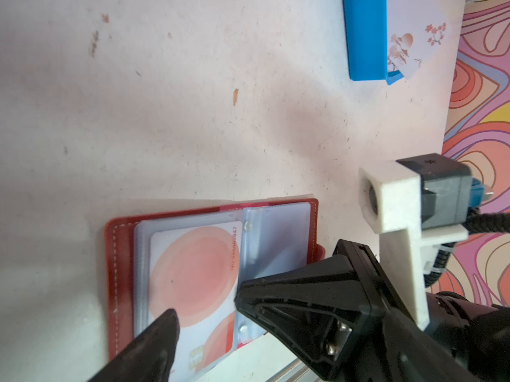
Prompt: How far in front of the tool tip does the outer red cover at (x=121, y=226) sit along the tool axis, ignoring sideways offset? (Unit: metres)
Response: 0.028

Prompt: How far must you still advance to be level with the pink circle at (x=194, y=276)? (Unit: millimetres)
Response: 34

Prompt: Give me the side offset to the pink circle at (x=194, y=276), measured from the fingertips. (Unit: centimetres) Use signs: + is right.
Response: -4.9

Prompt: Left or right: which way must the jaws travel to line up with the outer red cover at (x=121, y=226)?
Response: left

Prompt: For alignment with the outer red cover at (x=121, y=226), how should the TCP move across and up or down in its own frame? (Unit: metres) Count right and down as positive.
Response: -0.075, -0.028

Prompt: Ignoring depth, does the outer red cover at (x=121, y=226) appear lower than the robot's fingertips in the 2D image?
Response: no

